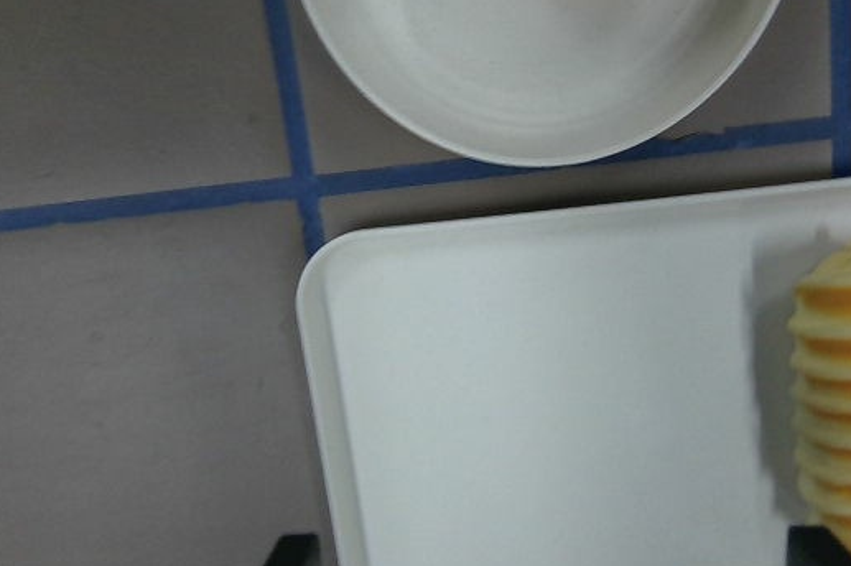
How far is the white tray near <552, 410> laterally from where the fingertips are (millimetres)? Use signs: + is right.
16

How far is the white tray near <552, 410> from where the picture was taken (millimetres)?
368

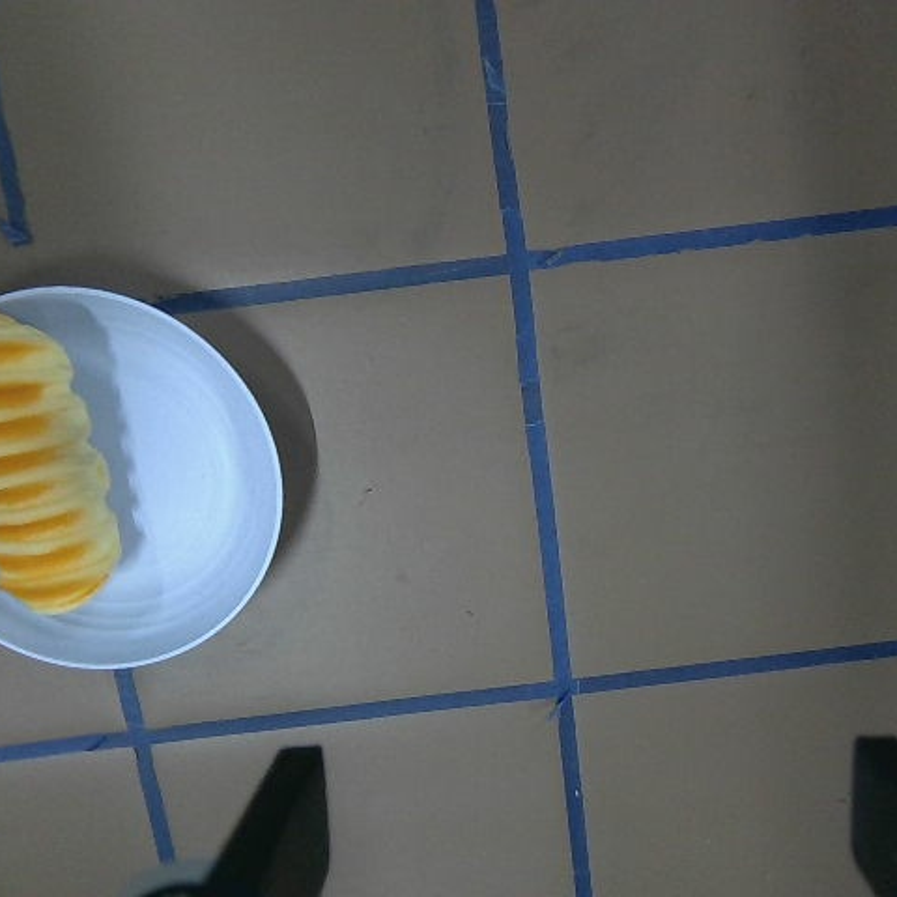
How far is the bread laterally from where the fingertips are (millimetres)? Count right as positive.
-251

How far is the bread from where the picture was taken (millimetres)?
407

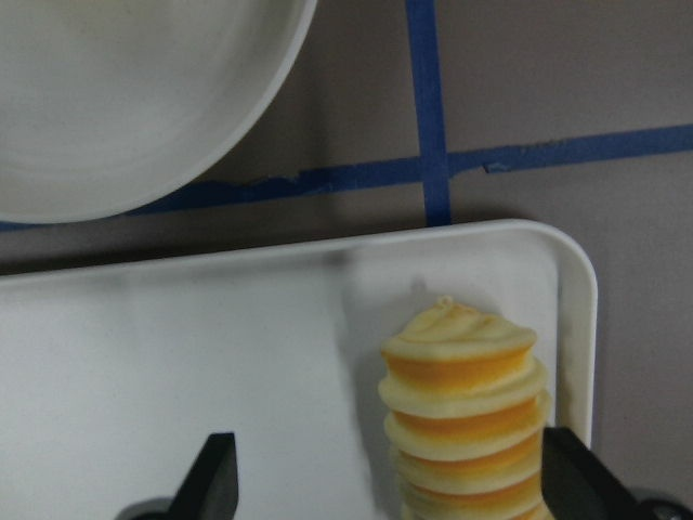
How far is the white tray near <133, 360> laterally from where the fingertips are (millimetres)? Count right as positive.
-104

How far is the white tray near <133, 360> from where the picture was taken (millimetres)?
215

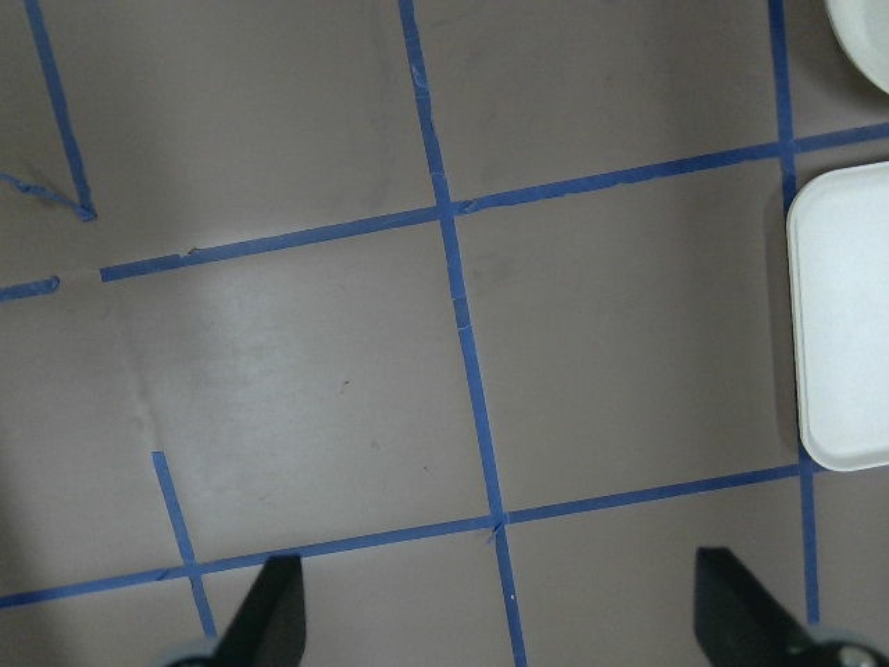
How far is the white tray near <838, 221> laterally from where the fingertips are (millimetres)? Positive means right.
260

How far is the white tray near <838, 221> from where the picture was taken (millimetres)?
450

